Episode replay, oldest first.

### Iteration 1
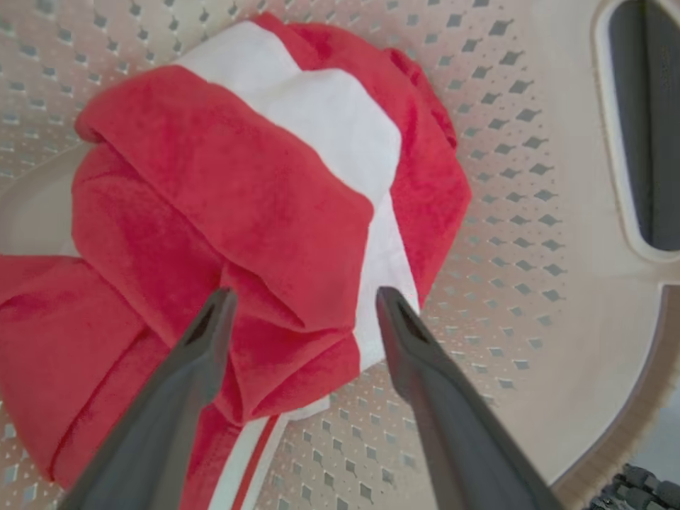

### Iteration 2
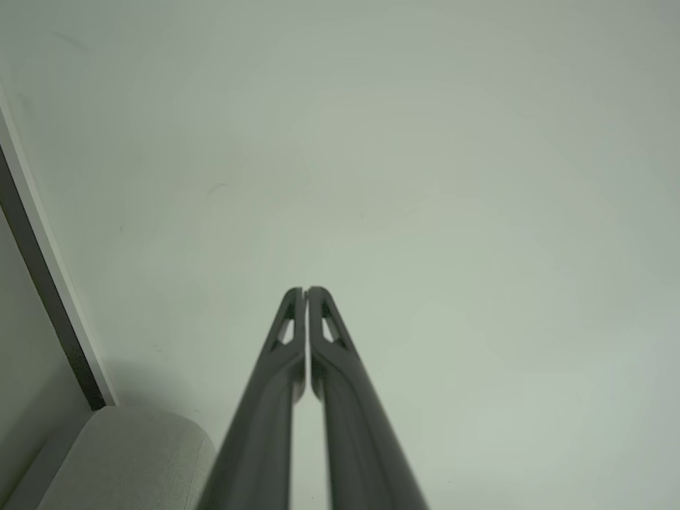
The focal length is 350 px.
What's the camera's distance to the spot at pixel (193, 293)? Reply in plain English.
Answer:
I'd estimate 63.8 centimeters.
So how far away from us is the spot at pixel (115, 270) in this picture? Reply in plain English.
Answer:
Its depth is about 59.8 centimeters.
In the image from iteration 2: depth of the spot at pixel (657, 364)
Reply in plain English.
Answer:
Around 81.1 centimeters.
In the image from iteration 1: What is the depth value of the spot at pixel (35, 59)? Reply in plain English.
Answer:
Depth: 11.6 centimeters.
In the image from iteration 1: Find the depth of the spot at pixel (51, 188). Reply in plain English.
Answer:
16.3 centimeters from the camera.
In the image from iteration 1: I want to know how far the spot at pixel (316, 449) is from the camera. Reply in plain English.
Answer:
It's roughly 16.5 centimeters from the lens.
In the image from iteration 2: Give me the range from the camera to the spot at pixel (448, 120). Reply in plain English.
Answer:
Roughly 54.7 centimeters.
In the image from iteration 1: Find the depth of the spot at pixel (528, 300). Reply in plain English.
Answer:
Maybe 17.4 centimeters.
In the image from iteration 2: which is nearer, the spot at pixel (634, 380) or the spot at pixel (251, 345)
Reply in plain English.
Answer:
The spot at pixel (251, 345) is the nearer one.
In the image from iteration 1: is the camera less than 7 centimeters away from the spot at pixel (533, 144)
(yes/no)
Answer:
No
